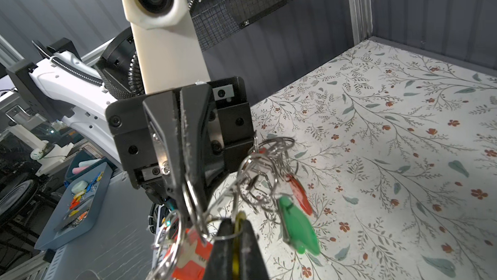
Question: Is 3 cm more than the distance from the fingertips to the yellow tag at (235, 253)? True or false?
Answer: true

